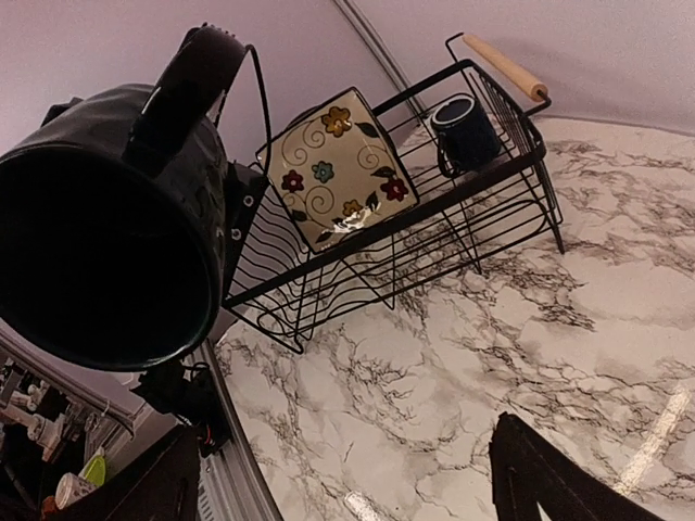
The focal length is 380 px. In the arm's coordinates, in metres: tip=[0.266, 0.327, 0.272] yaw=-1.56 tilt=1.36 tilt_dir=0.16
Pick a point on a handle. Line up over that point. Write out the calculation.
Handle: at (199, 75)
Going straight down, the gripper lands at: (521, 516)
Error right in the picture ≈ 0.018 m, ignoring height (the point only appears left of the landing spot because of the viewpoint)
Error up in the picture ≈ 0.054 m
Picture right, in the arm's axes = (cos(yaw), sin(yaw)) = (cos(-1.56), sin(-1.56)) = (0.011, -1.000)
Picture up, in the arm's axes = (-sin(yaw), cos(yaw)) = (1.000, 0.011)
Move = error right * picture right + error up * picture up = 0.018 * (0.011, -1.000) + 0.054 * (1.000, 0.011) = (0.054, -0.017) m
Target = tip + move = (0.266, 0.327) + (0.054, -0.017) = (0.320, 0.310) m
Length of the move = sqrt(0.054^2 + (-0.017)^2) = 0.057 m
Already lined up (within 0.02 m)? 0.057 >= 0.02, so no
